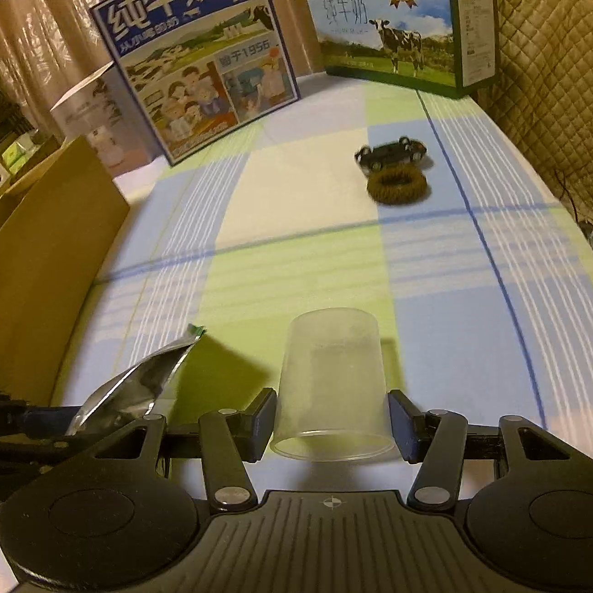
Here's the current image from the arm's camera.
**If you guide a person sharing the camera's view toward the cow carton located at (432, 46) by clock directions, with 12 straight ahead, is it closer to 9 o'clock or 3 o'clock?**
3 o'clock

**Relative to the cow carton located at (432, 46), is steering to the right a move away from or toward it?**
toward

